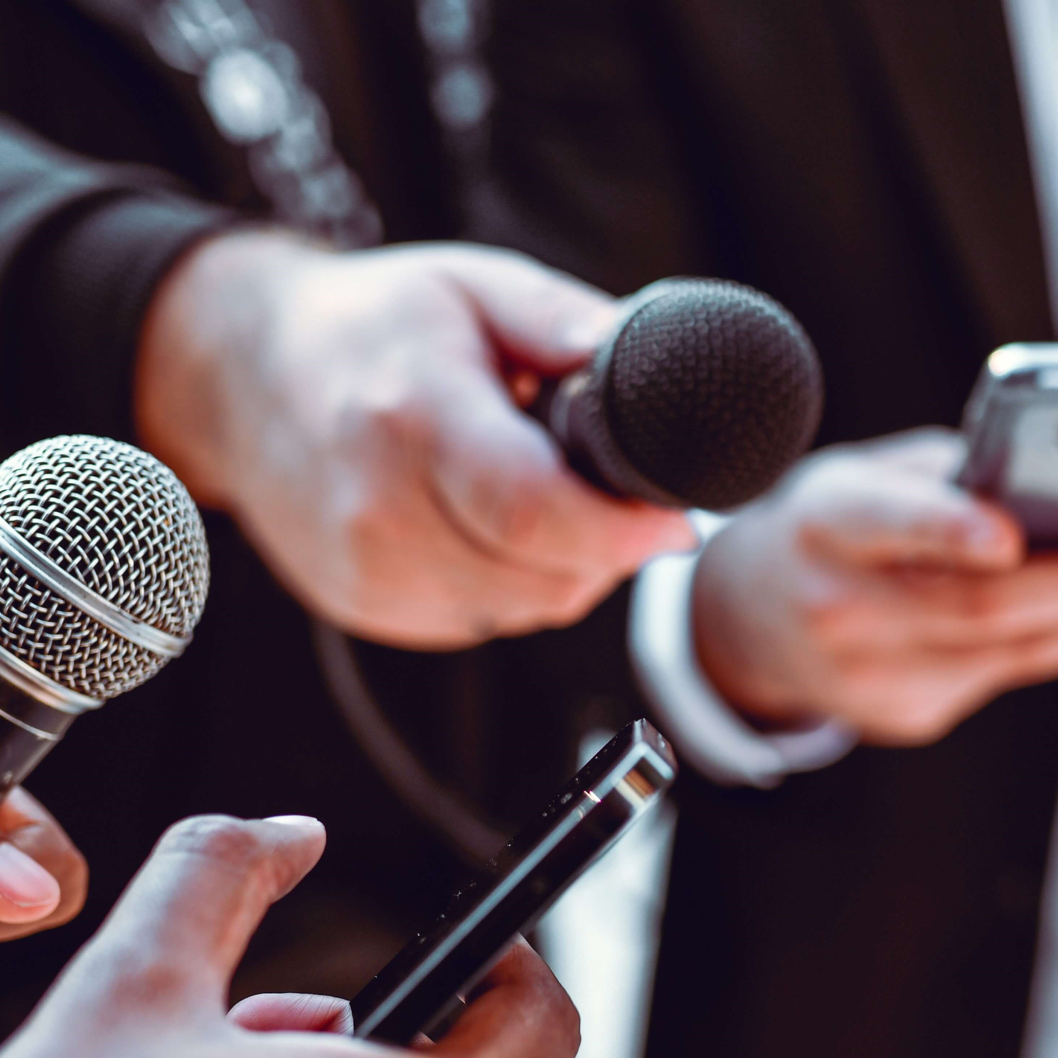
Prompt: How do the black microphone at <690, 398> and the spot at <5, 579> compare, which is closer to the camera?
A) the spot at <5, 579>
B) the black microphone at <690, 398>
Response: A) the spot at <5, 579>

Prompt: Give me the depth of the spot at <391, 459>.
A) 14.3 inches
B) 20.2 inches
Response: A) 14.3 inches

Prompt: Does the spot at <73, 224> sit beyond the 29 inches mark from the camera?
A) Yes
B) No
Response: B) No

